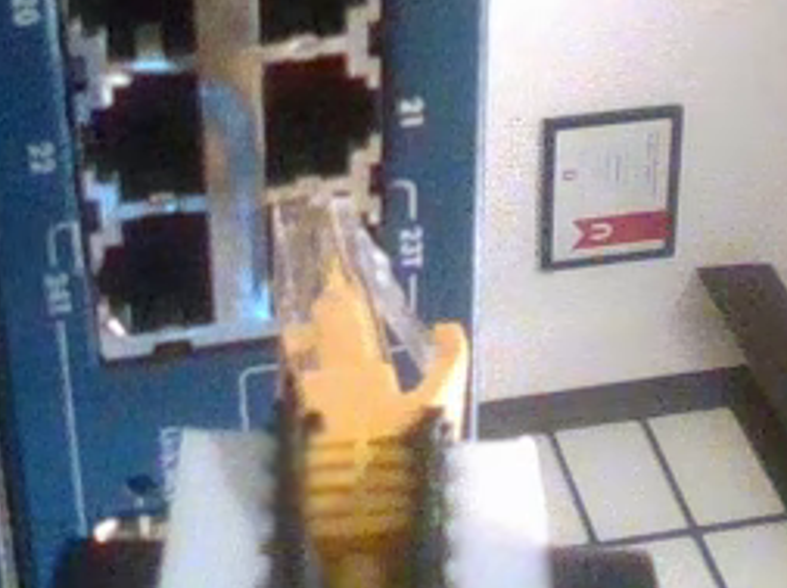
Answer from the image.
- the depth at the framed notice? Tell me briefly.
- The distance from the camera to the framed notice is 3.48 meters.
- Width of the framed notice please. Tell me briefly.
- Edge to edge, the framed notice spans 0.26 meters.
